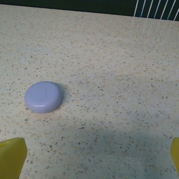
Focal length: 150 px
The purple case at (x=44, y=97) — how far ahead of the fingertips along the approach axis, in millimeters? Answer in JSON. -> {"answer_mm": 97}
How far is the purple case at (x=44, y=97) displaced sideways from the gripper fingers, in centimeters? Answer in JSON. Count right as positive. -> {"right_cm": -6.9}
